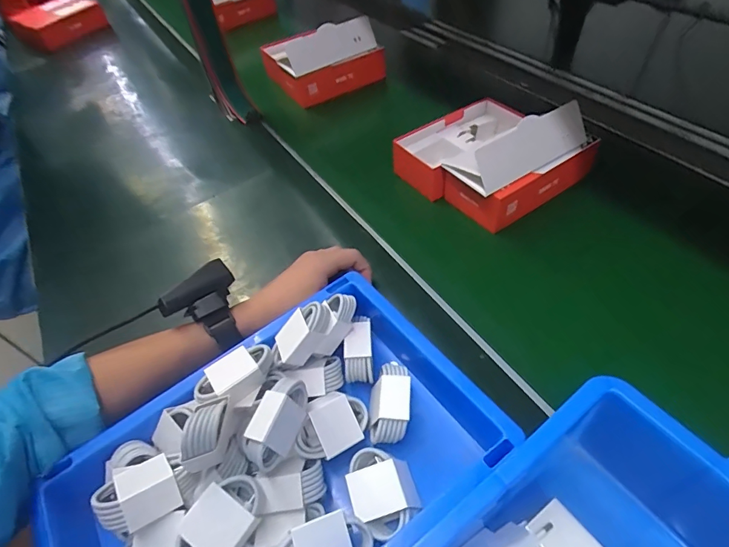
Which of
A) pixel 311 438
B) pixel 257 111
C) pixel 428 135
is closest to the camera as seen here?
pixel 311 438

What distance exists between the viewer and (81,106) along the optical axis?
41.18 inches

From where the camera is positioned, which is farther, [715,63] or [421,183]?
[715,63]

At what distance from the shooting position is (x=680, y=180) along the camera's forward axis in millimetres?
573

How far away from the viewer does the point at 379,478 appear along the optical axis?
0.319 m

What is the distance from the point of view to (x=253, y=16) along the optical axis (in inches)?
44.85

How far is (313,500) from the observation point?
0.314m

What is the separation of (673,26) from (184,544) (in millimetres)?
1507

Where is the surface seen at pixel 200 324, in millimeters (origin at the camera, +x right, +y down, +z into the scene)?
(-156, 48, 404)

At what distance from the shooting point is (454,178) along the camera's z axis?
0.536 meters

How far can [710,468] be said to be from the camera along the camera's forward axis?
24.8 cm

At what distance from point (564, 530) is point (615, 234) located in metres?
0.469

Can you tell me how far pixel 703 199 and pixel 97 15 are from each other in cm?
141.2

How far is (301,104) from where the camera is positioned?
0.805 metres

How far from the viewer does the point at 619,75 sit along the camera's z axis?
1245 millimetres

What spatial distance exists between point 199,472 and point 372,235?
335 mm

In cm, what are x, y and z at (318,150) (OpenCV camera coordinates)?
(-9.1, -24.3, 83.5)

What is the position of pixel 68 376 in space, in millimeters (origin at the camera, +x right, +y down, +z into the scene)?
(-240, 83, 344)

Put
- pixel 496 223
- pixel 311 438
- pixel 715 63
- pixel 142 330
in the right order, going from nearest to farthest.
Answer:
1. pixel 311 438
2. pixel 142 330
3. pixel 496 223
4. pixel 715 63

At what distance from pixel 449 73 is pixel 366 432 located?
1031mm

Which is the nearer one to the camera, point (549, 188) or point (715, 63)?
point (549, 188)

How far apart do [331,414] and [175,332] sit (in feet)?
0.574

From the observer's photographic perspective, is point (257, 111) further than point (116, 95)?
No
